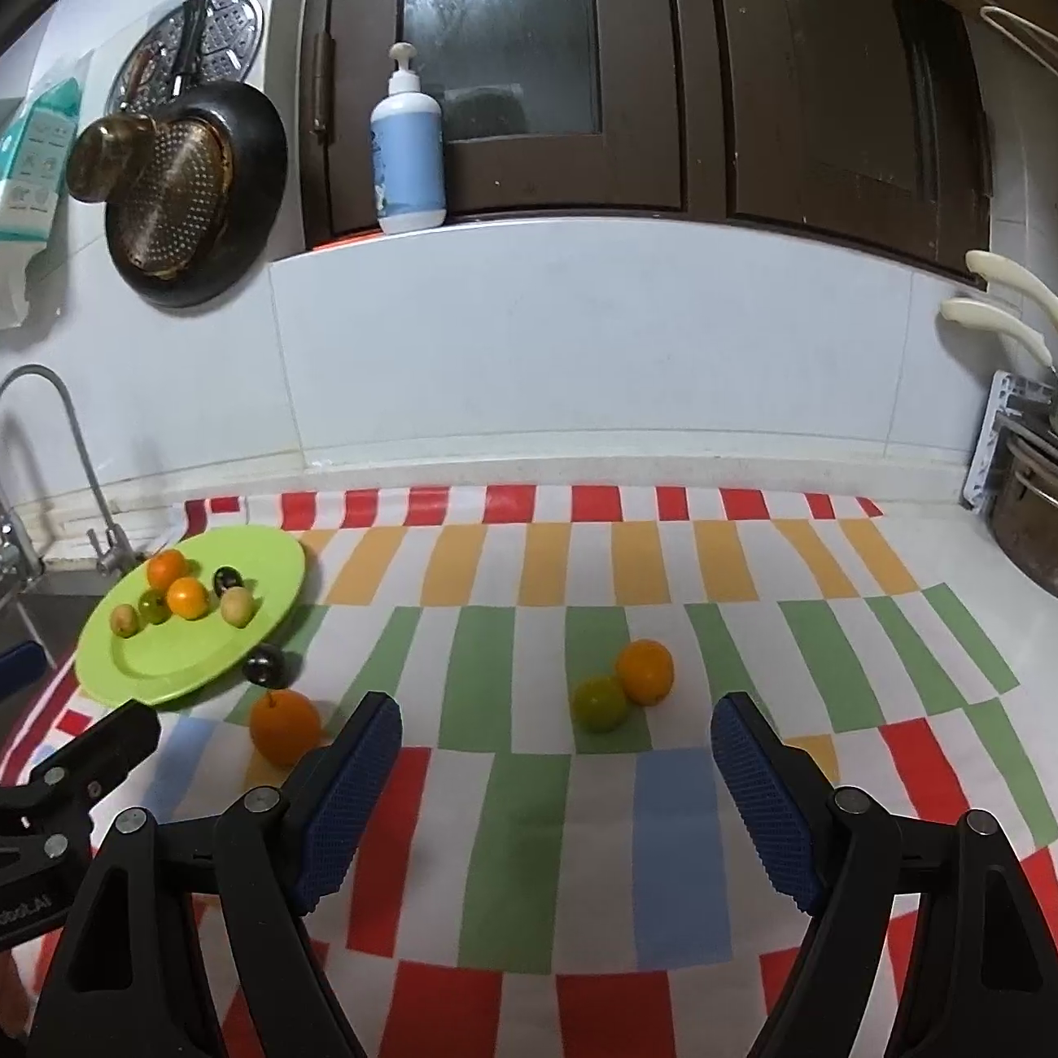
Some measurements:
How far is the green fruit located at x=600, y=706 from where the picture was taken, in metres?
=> About 0.236 metres.
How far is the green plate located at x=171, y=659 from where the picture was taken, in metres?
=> About 0.274 metres.
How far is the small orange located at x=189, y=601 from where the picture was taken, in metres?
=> About 0.300 metres.
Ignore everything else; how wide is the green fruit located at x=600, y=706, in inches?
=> About 1.1 inches.
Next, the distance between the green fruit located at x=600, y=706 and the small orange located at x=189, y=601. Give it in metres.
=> About 0.305 metres.
